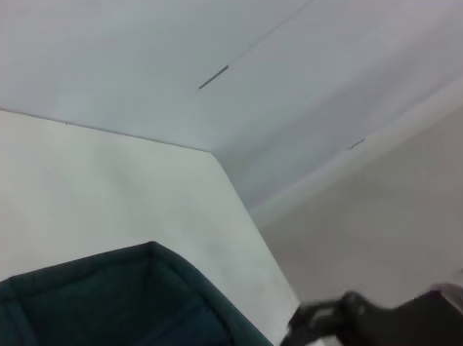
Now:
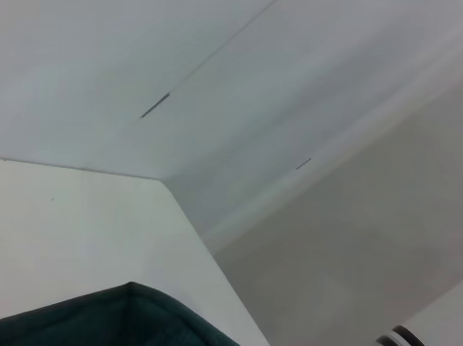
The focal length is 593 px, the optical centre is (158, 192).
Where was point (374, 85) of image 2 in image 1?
[439, 66]
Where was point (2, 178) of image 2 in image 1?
[62, 141]
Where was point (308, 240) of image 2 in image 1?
[356, 221]
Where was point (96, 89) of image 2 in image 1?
[157, 58]
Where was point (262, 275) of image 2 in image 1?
[306, 253]
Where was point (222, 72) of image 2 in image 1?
[283, 46]
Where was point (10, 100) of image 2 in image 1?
[75, 65]
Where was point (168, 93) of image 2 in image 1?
[227, 65]
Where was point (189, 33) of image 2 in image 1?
[253, 5]
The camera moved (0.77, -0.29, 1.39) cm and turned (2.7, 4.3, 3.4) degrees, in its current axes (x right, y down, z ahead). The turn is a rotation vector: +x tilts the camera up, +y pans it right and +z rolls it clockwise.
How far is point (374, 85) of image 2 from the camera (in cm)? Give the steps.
Same point in image 1: (439, 66)
Lens distortion: small
Corrected for the turn = (439, 66) rotated by (-2.7, -4.3, -3.4) degrees = (377, 84)
Disparity in x = 377 - 374 = 3 px, too small to triangulate
Estimated depth ~ 101.8 cm
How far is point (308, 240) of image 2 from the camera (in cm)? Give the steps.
Same point in image 1: (356, 221)
Lens distortion: small
Corrected for the turn = (356, 221) rotated by (-2.7, -4.3, -3.4) degrees = (310, 238)
Disparity in x = 310 - 308 = 2 px, too small to triangulate
Estimated depth ~ 146.7 cm
